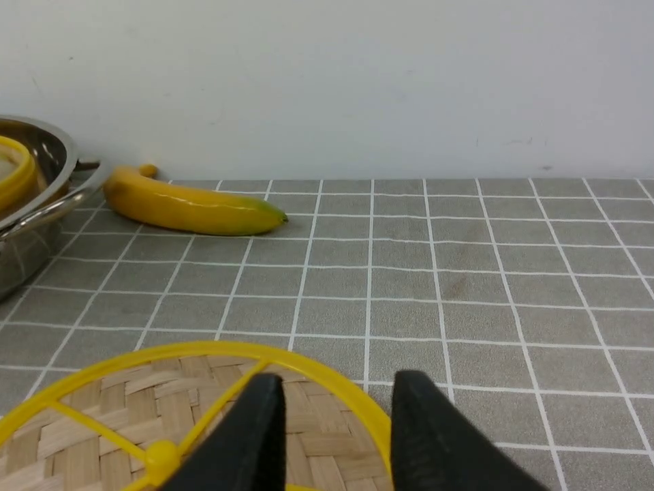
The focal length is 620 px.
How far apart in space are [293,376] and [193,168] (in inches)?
12.26

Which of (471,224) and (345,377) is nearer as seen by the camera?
(345,377)

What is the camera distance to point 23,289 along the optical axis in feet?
1.451

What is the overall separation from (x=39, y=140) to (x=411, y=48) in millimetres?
314

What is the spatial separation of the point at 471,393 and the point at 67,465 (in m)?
0.207

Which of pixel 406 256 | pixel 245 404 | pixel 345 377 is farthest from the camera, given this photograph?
pixel 406 256

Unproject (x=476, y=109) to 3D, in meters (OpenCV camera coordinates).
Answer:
(0.130, -0.118, 0.542)

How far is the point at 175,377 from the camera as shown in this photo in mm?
329

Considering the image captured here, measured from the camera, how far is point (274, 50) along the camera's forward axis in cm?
52.2

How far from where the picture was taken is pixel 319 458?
0.923 feet

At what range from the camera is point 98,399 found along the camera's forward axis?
317 mm

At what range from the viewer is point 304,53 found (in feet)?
1.714

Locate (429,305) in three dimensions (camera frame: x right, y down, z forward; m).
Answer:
(0.068, 0.040, 0.407)

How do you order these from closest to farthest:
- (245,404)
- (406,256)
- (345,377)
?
(245,404) → (345,377) → (406,256)

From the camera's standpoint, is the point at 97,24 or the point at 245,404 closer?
the point at 245,404

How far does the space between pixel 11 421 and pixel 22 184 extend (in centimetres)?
17.8

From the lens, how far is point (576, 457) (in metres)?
0.302

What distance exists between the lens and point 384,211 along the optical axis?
1.703ft

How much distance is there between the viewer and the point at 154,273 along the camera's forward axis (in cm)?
45.3

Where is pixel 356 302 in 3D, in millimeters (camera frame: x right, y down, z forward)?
(20, 38, 414)

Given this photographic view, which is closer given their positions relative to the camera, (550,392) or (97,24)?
(550,392)

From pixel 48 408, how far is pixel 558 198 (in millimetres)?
416

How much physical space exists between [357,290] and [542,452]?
6.44 inches
